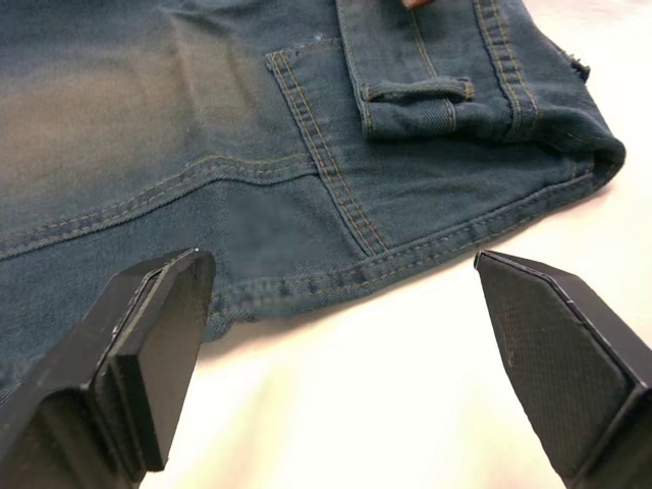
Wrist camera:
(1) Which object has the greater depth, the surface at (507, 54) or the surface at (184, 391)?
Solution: the surface at (507, 54)
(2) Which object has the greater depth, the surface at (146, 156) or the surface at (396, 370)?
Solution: the surface at (146, 156)
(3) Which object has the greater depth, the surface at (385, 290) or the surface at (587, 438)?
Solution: the surface at (385, 290)
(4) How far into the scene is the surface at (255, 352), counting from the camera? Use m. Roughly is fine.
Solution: about 0.14 m
